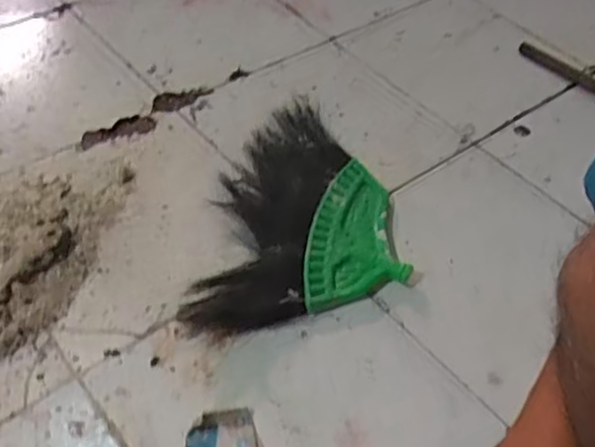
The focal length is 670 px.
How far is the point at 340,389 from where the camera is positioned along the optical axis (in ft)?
2.171

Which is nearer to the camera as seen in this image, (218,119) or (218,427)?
(218,427)

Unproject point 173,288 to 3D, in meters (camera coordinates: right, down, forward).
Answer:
(-0.133, 0.069, 0.715)

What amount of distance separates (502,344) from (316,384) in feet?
0.661

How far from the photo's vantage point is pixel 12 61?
98.7 cm

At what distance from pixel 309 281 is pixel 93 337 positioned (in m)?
0.233

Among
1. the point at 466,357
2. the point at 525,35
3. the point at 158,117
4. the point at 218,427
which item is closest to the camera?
the point at 218,427

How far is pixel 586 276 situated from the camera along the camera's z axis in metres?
0.267

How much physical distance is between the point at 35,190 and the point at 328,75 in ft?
1.524

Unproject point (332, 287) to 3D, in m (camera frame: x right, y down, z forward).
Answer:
(0.038, 0.069, 0.728)

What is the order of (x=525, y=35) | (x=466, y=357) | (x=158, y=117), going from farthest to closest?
1. (x=525, y=35)
2. (x=158, y=117)
3. (x=466, y=357)

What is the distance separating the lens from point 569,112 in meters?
0.996

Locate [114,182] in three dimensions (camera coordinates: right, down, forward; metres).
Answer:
(-0.227, -0.051, 0.827)

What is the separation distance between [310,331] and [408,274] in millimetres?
136

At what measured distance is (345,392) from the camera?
0.659 meters

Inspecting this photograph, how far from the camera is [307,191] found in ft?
2.685

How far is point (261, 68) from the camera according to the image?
3.287 feet

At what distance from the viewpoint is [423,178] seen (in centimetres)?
88.9

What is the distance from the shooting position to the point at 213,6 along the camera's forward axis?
1.114 m

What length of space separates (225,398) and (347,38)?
0.665 metres

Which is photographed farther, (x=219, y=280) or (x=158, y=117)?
(x=158, y=117)

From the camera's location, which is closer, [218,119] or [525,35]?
[218,119]

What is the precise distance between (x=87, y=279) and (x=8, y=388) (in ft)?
0.464
